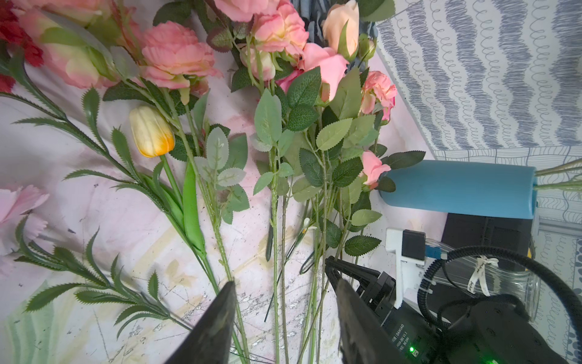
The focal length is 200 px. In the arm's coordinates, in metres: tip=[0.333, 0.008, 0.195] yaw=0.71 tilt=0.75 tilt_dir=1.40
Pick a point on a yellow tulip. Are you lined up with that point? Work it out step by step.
Yellow tulip: at (154, 140)
Where the gripper would land if lowered vertically: (200, 222)
Error right in the picture ~ -0.043 m
Error up in the picture ~ 0.079 m
Picture right, in the arm's axes = (cos(yaw), sin(yaw)) = (cos(0.71), sin(0.71)) = (0.758, 0.652)
Picture up, in the arm's axes = (-sin(yaw), cos(yaw)) = (-0.652, 0.758)
Move = error right * picture right + error up * picture up = -0.043 * (0.758, 0.652) + 0.079 * (-0.652, 0.758) = (-0.084, 0.032) m
New position = tip + move = (0.333, 0.008) + (-0.084, 0.032) = (0.249, 0.040) m
Length of the move = sqrt((-0.084)**2 + 0.032**2) = 0.090 m
Lined up (within 0.02 m)? 0.090 >= 0.02, so no
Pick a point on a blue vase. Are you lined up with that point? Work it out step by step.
Blue vase: at (492, 190)
Where the gripper would land if lowered vertically: (200, 222)
Error right in the picture ~ 0.368 m
Error up in the picture ~ 0.026 m
Picture right, in the arm's axes = (cos(yaw), sin(yaw)) = (cos(0.71), sin(0.71)) = (0.758, 0.652)
Picture up, in the arm's axes = (-sin(yaw), cos(yaw)) = (-0.652, 0.758)
Move = error right * picture right + error up * picture up = 0.368 * (0.758, 0.652) + 0.026 * (-0.652, 0.758) = (0.262, 0.260) m
New position = tip + move = (0.333, 0.008) + (0.262, 0.260) = (0.595, 0.268) m
Length of the move = sqrt(0.262**2 + 0.260**2) = 0.369 m
Lined up (within 0.02 m)? 0.369 >= 0.02, so no
